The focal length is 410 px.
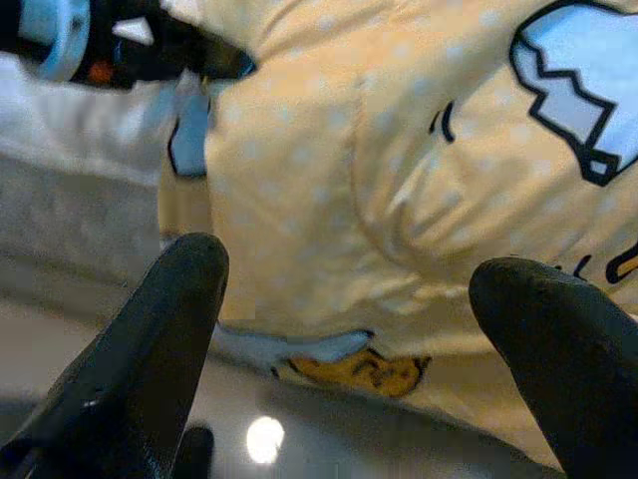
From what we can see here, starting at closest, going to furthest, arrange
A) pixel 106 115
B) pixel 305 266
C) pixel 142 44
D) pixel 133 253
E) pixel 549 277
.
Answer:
pixel 549 277 < pixel 142 44 < pixel 305 266 < pixel 106 115 < pixel 133 253

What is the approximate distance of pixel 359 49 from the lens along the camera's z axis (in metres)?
0.231

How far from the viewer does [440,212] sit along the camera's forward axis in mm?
249

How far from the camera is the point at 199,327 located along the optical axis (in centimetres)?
8.1

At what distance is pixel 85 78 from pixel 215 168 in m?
0.080

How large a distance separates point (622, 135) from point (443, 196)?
9.7 cm

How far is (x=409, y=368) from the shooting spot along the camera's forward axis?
388 mm

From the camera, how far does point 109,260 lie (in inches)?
18.97

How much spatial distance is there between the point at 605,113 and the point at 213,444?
0.707 meters

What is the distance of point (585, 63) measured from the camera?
224mm

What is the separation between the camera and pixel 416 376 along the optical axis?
0.395 metres

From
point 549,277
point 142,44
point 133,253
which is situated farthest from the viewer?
point 133,253

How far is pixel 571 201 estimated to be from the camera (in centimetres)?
22.5

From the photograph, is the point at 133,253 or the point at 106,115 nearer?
the point at 106,115

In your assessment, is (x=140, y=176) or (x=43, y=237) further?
(x=43, y=237)

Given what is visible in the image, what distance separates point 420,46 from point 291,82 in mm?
75

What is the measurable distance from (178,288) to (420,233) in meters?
0.208

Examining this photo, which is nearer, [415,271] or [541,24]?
[541,24]

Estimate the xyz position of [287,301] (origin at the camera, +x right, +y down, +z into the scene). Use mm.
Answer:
(-22, 46, 285)

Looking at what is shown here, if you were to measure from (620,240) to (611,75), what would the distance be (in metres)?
0.092

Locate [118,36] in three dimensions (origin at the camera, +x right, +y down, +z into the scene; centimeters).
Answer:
(-10.4, -10.4, 20.8)

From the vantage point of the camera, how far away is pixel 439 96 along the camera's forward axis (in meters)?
0.226

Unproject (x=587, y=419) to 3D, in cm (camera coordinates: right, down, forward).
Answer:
(4.5, 3.1, 6.7)
